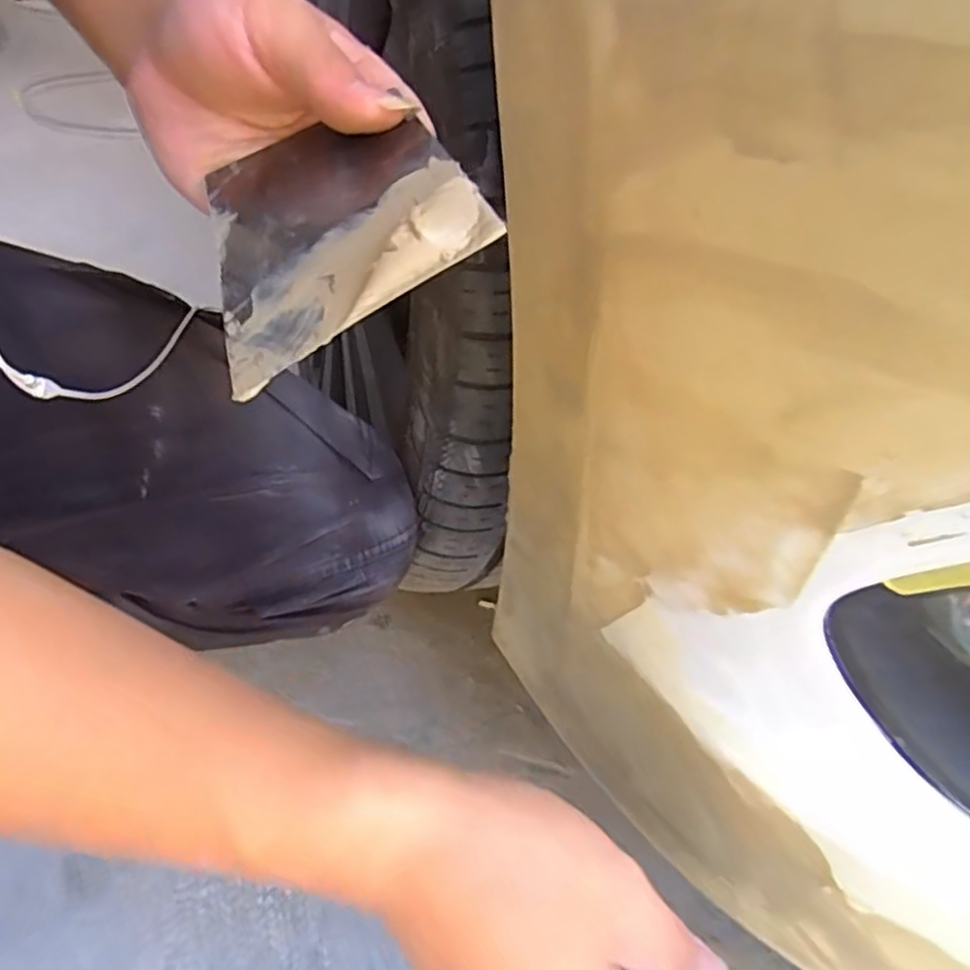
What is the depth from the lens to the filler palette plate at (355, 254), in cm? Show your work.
Opposite edges: (232, 399), (503, 223)
Physical span across the view ≈ 9.3 cm
Span in the image = √((503 - 232)² + (399 - 223)²) = 323 px
Focal length ≈ 720 px
Depth = focal length × physical span / span in the image = 720 × 9.3 / 323 = 20.7 cm
